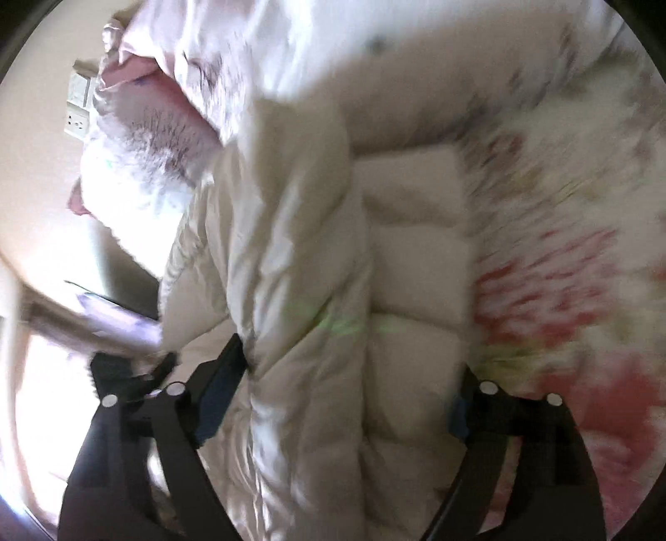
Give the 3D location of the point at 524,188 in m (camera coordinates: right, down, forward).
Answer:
(0.131, -0.057, 0.128)

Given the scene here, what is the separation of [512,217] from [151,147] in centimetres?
41.0

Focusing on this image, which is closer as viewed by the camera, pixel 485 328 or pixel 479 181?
pixel 485 328

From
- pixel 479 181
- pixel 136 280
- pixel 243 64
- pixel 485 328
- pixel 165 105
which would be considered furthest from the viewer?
pixel 136 280

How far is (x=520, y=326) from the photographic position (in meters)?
0.11

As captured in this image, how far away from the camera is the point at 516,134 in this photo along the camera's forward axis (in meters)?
0.13

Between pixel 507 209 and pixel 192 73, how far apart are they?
358 mm

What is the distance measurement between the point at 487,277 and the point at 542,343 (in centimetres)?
5.4

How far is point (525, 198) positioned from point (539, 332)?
0.286 feet

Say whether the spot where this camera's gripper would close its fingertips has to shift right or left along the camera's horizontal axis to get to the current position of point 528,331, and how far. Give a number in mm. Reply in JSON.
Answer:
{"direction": "right", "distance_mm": 105}

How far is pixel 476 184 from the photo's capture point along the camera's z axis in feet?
0.51

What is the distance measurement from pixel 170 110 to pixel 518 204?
0.38 metres

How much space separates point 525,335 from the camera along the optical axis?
104 mm

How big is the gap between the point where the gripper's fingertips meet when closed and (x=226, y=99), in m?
0.28

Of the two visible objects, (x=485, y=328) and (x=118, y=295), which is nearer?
(x=485, y=328)

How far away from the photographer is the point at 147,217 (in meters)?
0.37

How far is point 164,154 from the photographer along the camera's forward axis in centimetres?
26.9

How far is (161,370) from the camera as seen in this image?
20.5 centimetres

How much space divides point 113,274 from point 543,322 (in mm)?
1139

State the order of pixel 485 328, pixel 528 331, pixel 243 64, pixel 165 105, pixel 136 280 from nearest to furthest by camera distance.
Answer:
pixel 528 331 < pixel 485 328 < pixel 243 64 < pixel 165 105 < pixel 136 280

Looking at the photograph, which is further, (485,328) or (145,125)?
(145,125)

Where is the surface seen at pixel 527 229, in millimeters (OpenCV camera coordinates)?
(122, -27, 122)

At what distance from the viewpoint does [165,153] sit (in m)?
0.27

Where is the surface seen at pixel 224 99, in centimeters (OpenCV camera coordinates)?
(-11.9, -19.8, 22.6)

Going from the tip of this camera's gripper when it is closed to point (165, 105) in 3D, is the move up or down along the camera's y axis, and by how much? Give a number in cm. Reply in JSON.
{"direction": "up", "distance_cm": 25.2}

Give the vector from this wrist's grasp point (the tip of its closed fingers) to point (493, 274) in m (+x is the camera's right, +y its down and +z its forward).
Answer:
(0.097, -0.036, 0.003)

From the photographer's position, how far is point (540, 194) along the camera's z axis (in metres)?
0.12
